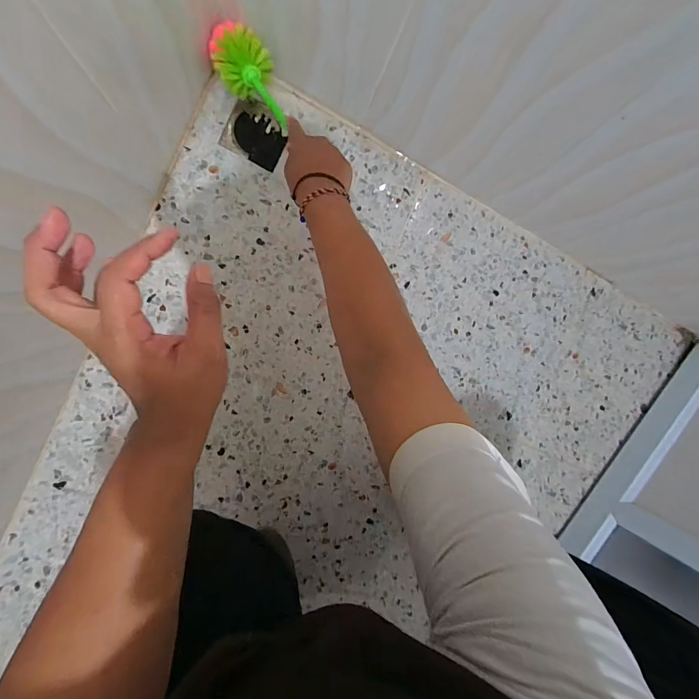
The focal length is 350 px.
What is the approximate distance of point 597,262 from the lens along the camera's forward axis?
742mm

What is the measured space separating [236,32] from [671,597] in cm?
122.3

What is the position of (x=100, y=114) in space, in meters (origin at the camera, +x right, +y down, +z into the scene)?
(-0.263, -0.249, 0.371)

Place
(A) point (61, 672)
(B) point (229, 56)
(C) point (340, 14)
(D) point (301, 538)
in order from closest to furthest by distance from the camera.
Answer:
1. (A) point (61, 672)
2. (C) point (340, 14)
3. (B) point (229, 56)
4. (D) point (301, 538)

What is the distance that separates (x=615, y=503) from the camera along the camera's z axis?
74.3 cm

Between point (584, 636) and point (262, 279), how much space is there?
23.09 inches

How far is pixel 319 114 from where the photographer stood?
0.619 meters

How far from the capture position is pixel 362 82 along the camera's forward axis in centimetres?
52.1

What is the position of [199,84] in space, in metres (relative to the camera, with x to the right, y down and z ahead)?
(-0.236, -0.418, 0.552)

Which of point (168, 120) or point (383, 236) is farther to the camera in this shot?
point (383, 236)

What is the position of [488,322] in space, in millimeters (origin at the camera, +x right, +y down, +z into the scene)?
(281, -55, 709)

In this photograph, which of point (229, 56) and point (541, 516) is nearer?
point (229, 56)

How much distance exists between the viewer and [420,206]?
0.667 metres

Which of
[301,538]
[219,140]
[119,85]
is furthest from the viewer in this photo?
[301,538]

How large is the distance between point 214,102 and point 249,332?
386 mm

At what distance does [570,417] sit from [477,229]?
0.455 meters

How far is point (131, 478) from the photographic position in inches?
9.26

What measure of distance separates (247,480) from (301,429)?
5.24 inches

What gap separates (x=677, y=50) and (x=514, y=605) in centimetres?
47.9

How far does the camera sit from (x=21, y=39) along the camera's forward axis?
0.265m

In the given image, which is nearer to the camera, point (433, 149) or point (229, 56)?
point (229, 56)

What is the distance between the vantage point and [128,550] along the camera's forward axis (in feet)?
0.755

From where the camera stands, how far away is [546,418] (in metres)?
0.754
